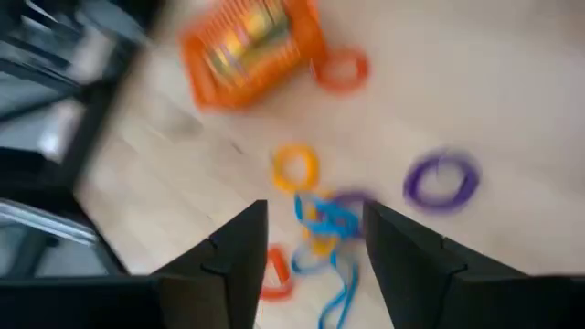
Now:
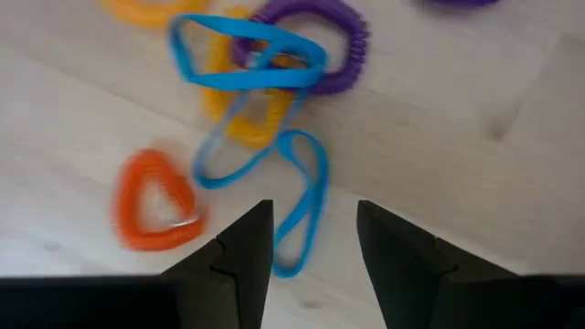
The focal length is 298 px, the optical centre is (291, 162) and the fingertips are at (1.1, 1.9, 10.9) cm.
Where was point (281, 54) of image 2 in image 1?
[337, 218]
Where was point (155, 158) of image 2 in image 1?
[275, 250]
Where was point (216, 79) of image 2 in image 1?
[309, 224]
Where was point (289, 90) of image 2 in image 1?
[339, 234]
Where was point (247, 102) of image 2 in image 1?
[321, 235]
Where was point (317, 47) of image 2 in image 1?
[354, 217]
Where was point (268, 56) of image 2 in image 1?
[332, 218]
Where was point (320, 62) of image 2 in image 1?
[355, 223]
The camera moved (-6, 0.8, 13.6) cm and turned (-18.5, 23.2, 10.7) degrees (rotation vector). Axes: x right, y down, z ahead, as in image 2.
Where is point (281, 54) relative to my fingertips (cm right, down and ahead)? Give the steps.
Same point in image 1: (337, 218)
Lens distortion: small
Without the rotation = (337, 218) rotated by (18.5, -23.2, -10.7) degrees = (215, 122)
Shift in y = 122 - 54 = 68 px
Pixels from centre = 122 - 162 = -40 px
Depth = (focal length * move down - pixels from centre * move ahead) / shift = (298 * 0.8 - (-40) * 13.6) / 68 = (238.4 - (-544)) / 68 = 782.4 / 68 = 11.5 cm
Right of the camera = (x - centre x) * depth / focal length = (281 - 291) * 11.5 / 298 = -0.4 cm
Down from the camera = (y - centre y) * depth / focal length = (54 - 162) * 11.5 / 298 = -4.2 cm
Offset = (right, down, depth) - fingertips = (-0.4, -4.2, 11.5) - (1.1, 1.9, 10.9) = (-1.5, -6.1, 0.6) cm
Between the fingers? no
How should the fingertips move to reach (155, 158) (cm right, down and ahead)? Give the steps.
Same point in image 1: (275, 250)
Lens distortion: small, but the point shifts too little to triangulate reliably
Depth by eye: about 14.2 cm
Right of the camera = (x - centre x) * depth / focal length = (155 - 291) * 14.2 / 298 = -6.5 cm
Down from the camera = (y - centre y) * depth / focal length = (158 - 162) * 14.2 / 298 = -0.2 cm
Offset = (right, down, depth) - fingertips = (-6.5, -0.2, 14.2) - (1.1, 1.9, 10.9) = (-7.6, -2.1, 3.3) cm
Between the fingers? no
